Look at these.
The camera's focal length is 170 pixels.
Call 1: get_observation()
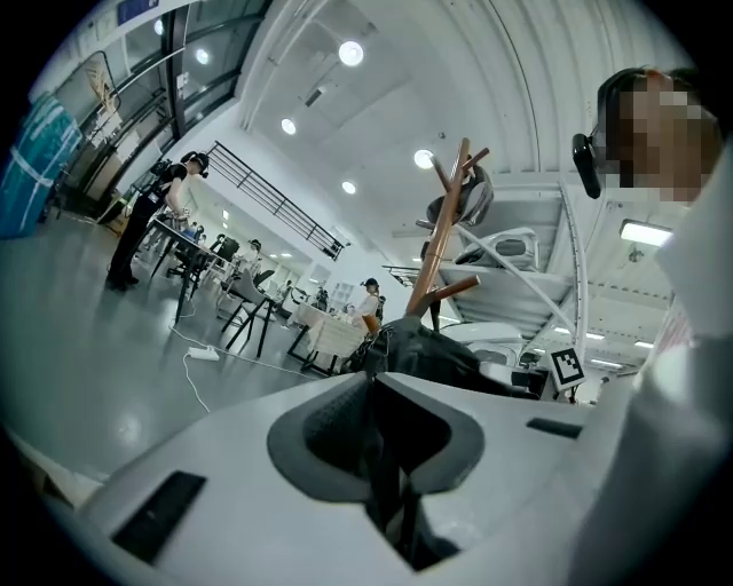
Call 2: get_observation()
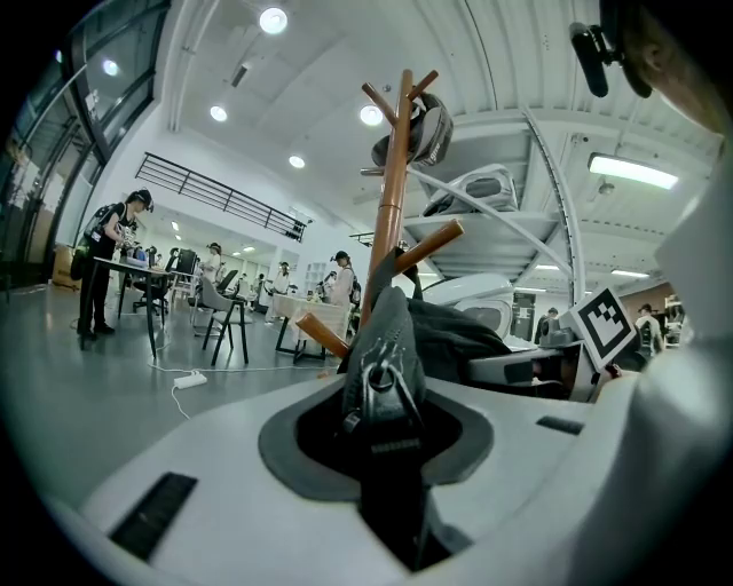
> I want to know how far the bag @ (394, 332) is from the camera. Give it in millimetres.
97mm
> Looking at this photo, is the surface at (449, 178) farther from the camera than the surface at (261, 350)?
No
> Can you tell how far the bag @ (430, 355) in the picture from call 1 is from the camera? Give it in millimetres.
222mm
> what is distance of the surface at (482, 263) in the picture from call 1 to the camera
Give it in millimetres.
615mm
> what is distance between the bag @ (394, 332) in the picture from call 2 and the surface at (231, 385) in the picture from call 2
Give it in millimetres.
1613mm
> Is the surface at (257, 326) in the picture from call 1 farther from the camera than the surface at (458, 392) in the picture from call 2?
Yes
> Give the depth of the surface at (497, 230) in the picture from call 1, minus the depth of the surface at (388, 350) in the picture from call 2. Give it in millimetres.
751mm
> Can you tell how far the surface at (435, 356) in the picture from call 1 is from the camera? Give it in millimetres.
224mm
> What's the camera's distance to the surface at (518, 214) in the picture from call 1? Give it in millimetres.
675mm
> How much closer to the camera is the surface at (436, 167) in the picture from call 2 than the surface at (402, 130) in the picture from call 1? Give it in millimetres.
2187mm
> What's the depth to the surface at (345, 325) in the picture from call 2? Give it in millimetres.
2179mm
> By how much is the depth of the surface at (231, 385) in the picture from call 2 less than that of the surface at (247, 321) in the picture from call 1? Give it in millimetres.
402mm
